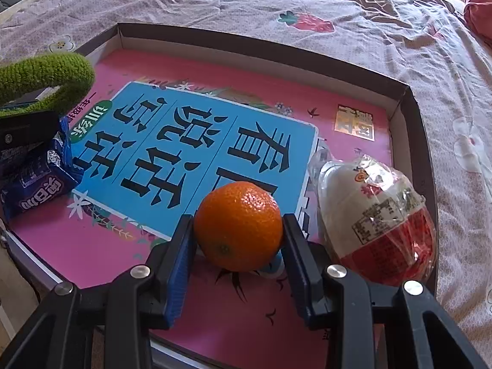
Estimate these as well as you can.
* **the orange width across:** 37 millimetres
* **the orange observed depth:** 100 millimetres
